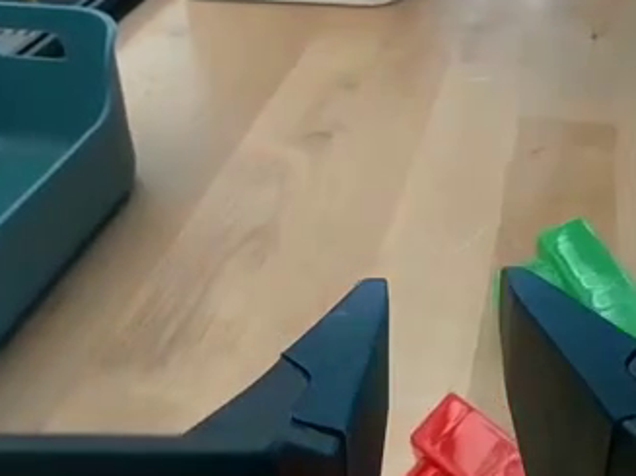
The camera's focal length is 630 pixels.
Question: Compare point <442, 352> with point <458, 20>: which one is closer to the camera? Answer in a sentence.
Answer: That's point <442, 352>.

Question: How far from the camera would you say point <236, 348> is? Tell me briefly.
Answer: Close to 9.4 inches.

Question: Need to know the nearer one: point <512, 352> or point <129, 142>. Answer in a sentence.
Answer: I'd say point <512, 352>.

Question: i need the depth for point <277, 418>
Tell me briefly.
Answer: Roughly 2.5 inches from the viewpoint.

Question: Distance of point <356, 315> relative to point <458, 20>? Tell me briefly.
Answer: Somewhere around 14.1 inches.

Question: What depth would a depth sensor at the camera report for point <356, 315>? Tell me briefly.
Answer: Approximately 3.5 inches.

